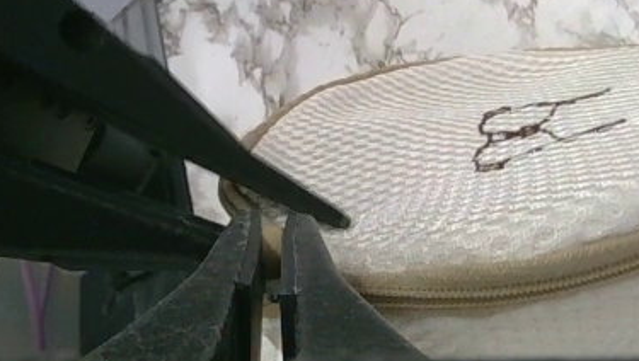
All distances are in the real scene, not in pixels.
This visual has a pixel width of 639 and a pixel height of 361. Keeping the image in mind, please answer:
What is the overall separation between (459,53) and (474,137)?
28.4cm

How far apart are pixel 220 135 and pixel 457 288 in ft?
0.199

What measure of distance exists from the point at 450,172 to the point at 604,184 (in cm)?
3.7

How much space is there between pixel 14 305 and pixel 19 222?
0.576 metres

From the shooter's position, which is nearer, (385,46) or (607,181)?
(607,181)

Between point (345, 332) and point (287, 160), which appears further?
point (287, 160)

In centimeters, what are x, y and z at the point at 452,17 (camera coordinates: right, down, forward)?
(8.8, -10.9, 48.7)

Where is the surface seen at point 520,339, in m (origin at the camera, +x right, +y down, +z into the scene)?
(0.043, 0.034, 0.161)

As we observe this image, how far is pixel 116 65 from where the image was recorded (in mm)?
148

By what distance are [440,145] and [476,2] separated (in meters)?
0.312

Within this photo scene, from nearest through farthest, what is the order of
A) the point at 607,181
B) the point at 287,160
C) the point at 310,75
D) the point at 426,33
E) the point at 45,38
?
the point at 45,38, the point at 607,181, the point at 287,160, the point at 426,33, the point at 310,75

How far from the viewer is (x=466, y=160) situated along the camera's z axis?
18.7cm

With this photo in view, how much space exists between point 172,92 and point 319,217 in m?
0.045

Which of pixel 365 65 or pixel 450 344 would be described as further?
pixel 365 65

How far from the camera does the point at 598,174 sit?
0.537ft

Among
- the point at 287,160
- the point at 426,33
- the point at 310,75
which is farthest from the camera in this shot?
the point at 310,75

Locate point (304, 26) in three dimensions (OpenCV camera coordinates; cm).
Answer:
(-1.3, -12.5, 59.2)

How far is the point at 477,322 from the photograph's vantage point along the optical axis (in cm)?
16.1

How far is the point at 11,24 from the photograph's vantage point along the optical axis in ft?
0.436

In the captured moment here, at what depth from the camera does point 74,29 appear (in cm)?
14.4

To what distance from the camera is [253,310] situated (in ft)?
0.334

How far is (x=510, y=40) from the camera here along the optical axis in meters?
0.446

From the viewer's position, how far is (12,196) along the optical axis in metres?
0.144
